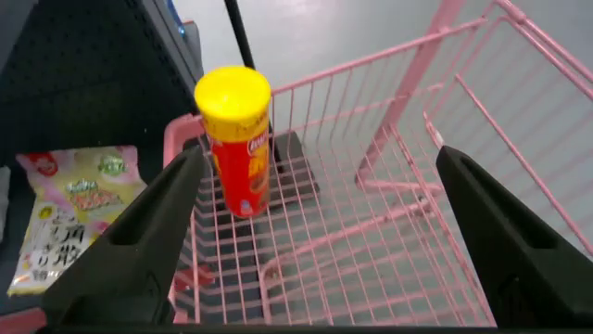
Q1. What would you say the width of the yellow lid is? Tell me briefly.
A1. The breadth of the yellow lid is about 6.2 cm.

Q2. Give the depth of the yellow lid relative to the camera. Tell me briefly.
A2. The yellow lid sits 27.3 cm from the camera.

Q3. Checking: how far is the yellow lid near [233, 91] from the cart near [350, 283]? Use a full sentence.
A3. Measured point to point, the yellow lid near [233, 91] and the cart near [350, 283] are 80.0 cm apart.

